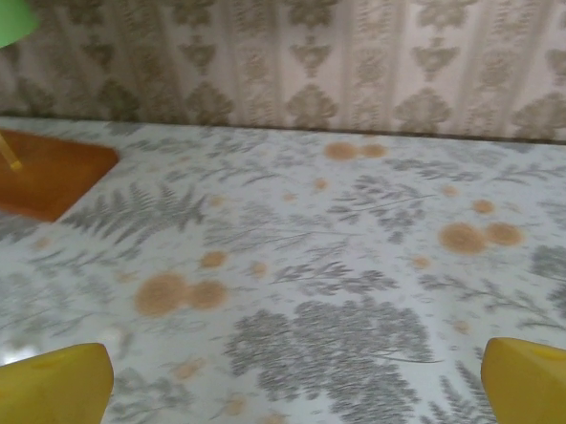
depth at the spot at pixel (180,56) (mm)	482
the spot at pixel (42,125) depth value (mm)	562
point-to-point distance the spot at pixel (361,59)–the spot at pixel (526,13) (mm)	171
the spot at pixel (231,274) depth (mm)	339
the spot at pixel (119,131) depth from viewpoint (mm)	534
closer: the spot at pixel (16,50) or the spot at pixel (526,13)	spot at pixel (526,13)
